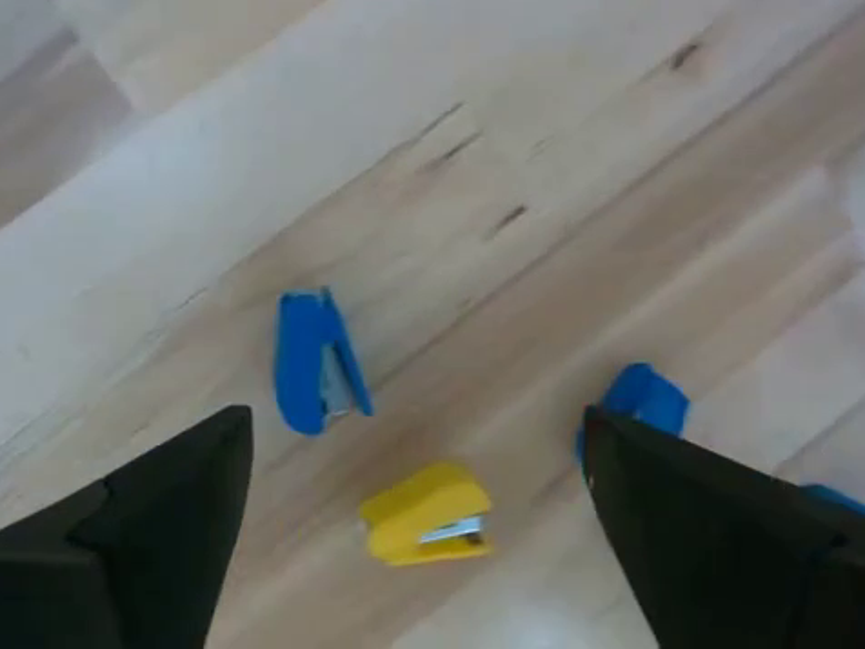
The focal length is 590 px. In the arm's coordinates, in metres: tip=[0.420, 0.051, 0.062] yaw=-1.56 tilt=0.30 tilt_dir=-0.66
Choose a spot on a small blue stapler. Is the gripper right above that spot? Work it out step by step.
Small blue stapler: at (320, 384)
Spot straight below the gripper: (365, 373)
Error right in the picture ≈ -0.013 m
Error up in the picture ≈ -0.003 m
Picture right, in the arm's axes = (cos(yaw), sin(yaw)) = (cos(-1.56), sin(-1.56)) = (0.011, -1.000)
Picture up, in the arm's axes = (-sin(yaw), cos(yaw)) = (1.000, 0.011)
Move = error right × picture right + error up × picture up = -0.013 × (0.011, -1.000) + (-0.003) × (1.000, 0.011) = (-0.003, 0.013) m
Target = tip + move = (0.420, 0.051) + (-0.003, 0.013) = (0.417, 0.064) m
Length of the move = √((-0.003)² + 0.013²) = 0.013 m
Lined up (within 0.02 m)? 0.013 < 0.02, so yes
